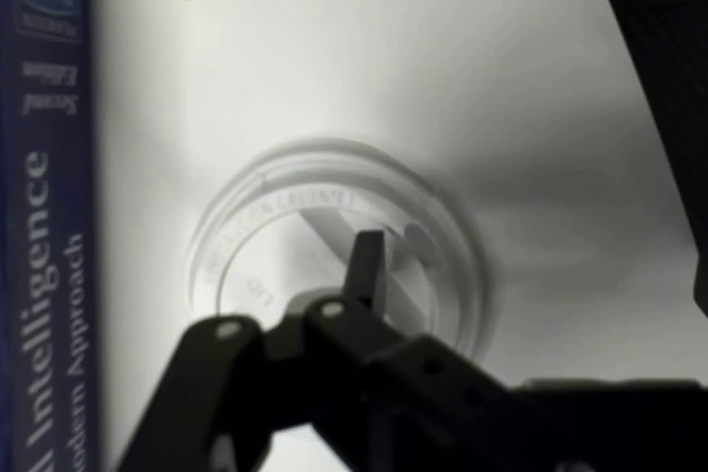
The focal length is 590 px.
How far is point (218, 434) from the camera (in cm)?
8.4
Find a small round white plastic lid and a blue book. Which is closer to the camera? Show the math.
Small round white plastic lid: at (323, 190), depth ≈ 17.0 cm
Blue book: at (3, 193), depth ≈ 13.8 cm
Depths: 13.8 < 17.0
Answer: blue book
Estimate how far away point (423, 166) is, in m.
0.177
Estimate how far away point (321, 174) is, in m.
0.175
